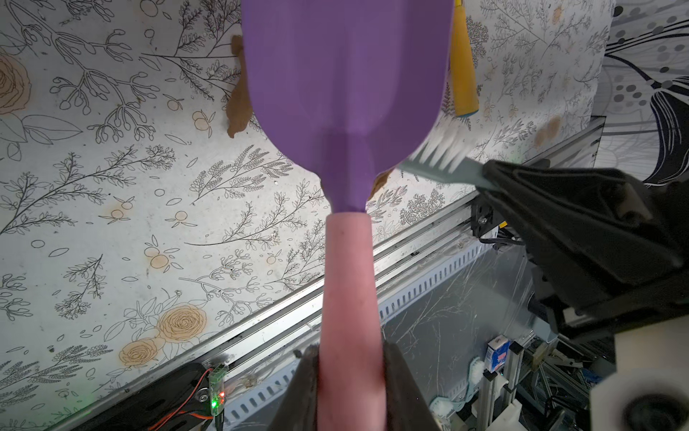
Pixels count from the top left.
Given point (x=310, y=226) and point (x=376, y=65), return the one farther from the camera.
Point (x=310, y=226)
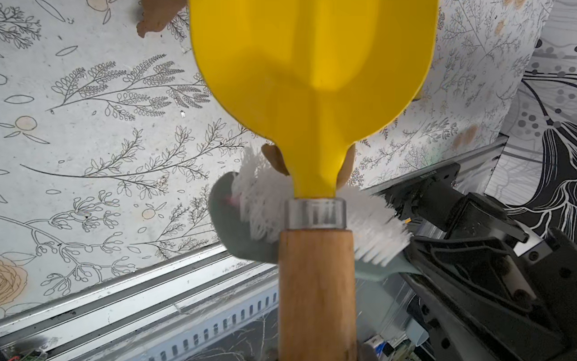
Given point (x=476, y=288) and point (x=86, y=3), return the one farther from the camera.
Point (x=86, y=3)
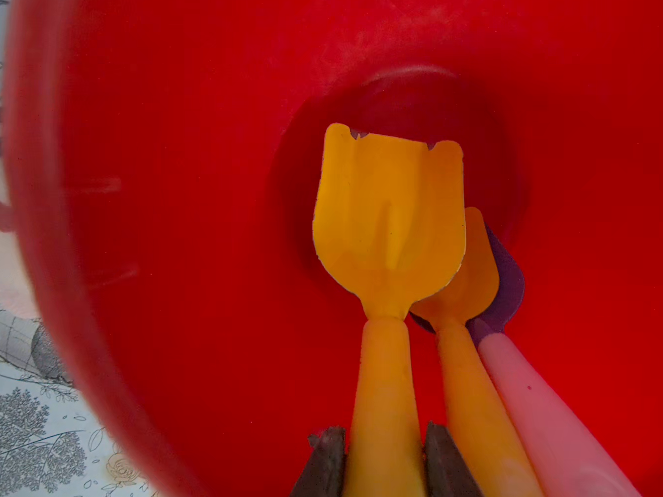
Given point (x=649, y=344) and point (x=101, y=98), return the one farther from the camera.
Point (x=649, y=344)
